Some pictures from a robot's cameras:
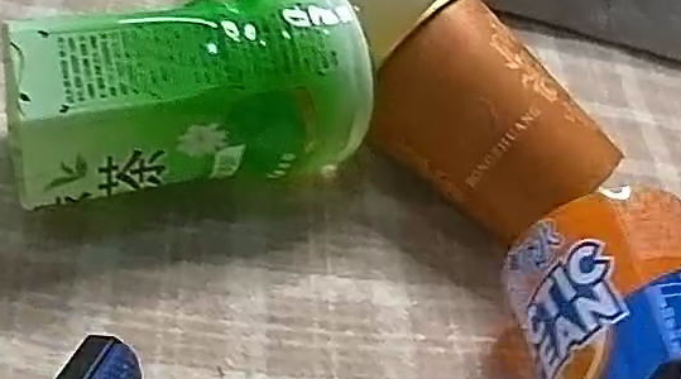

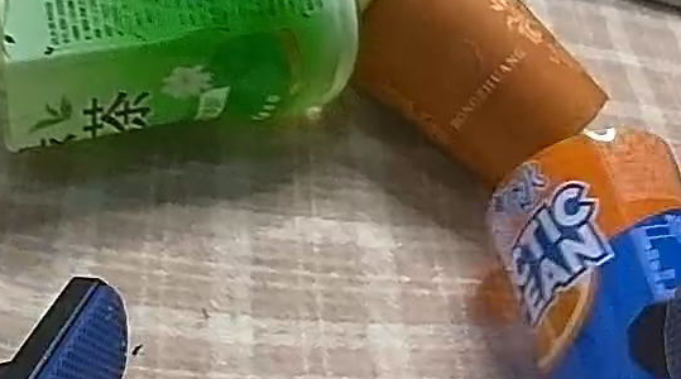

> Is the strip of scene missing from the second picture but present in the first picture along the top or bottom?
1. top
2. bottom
1
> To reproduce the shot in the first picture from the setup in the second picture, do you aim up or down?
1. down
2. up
2
